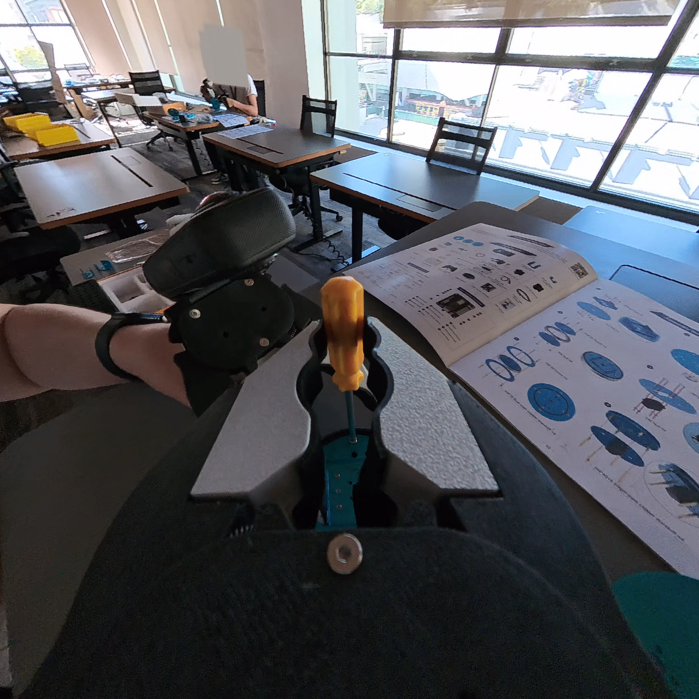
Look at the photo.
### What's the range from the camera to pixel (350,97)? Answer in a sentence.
The z-distance from the camera to pixel (350,97) is 400.3 cm.

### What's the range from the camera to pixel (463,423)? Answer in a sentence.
The z-distance from the camera to pixel (463,423) is 8.0 cm.

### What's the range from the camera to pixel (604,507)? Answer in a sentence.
The z-distance from the camera to pixel (604,507) is 21.0 cm.

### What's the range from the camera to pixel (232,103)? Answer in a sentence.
The z-distance from the camera to pixel (232,103) is 352.9 cm.

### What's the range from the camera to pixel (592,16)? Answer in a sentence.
The z-distance from the camera to pixel (592,16) is 204.9 cm.

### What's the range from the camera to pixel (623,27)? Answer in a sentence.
The z-distance from the camera to pixel (623,27) is 211.8 cm.

